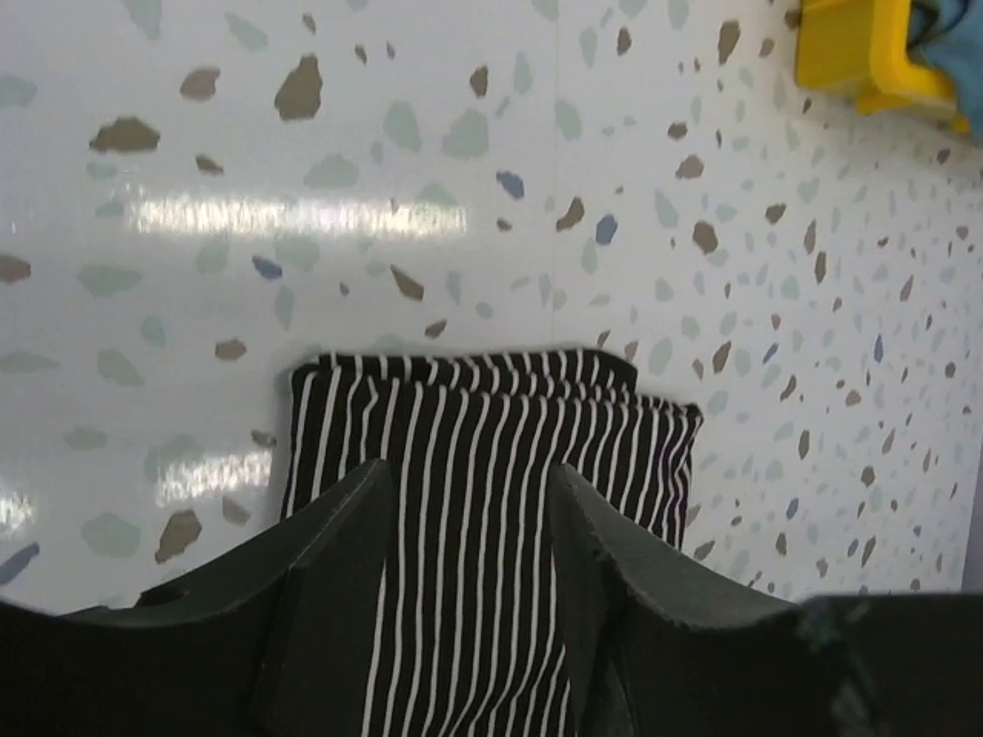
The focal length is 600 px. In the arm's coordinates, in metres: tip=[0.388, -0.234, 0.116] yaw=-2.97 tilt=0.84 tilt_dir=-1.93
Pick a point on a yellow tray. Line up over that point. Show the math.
Yellow tray: at (851, 57)
Where the gripper would land: (362, 411)
Offset right in the image ≈ 0.259 m
Offset up in the image ≈ 0.167 m
Image right, in the arm's axes = (cos(yaw), sin(yaw)) = (cos(-2.97), sin(-2.97)) = (-0.985, -0.171)
Image up, in the arm's axes = (-sin(yaw), cos(yaw)) = (0.171, -0.985)
Move = offset right × image right + offset up × image up = 0.259 × (-0.985, -0.171) + 0.167 × (0.171, -0.985) = (-0.227, -0.209) m
Target = tip + move = (0.388, -0.234) + (-0.227, -0.209) = (0.161, -0.443) m
Length of the move = √((-0.227)² + (-0.209)²) = 0.309 m
Lined up to begin with (within 0.02 m)? 0.309 ≥ 0.02, so no
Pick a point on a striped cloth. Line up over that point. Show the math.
Striped cloth: at (472, 429)
Where the gripper would land: (362, 411)
Offset right in the image ≈ 0.046 m
Offset up in the image ≈ -0.011 m
Image right, in the arm's axes = (cos(yaw), sin(yaw)) = (cos(-2.97), sin(-2.97)) = (-0.985, -0.171)
Image up, in the arm's axes = (-sin(yaw), cos(yaw)) = (0.171, -0.985)
Move = offset right × image right + offset up × image up = 0.046 × (-0.985, -0.171) + (-0.011) × (0.171, -0.985) = (-0.047, 0.003) m
Target = tip + move = (0.388, -0.234) + (-0.047, 0.003) = (0.341, -0.231) m
Length of the move = √((-0.047)² + 0.003²) = 0.047 m
Lined up to begin with (within 0.02 m)? 0.047 ≥ 0.02, so no
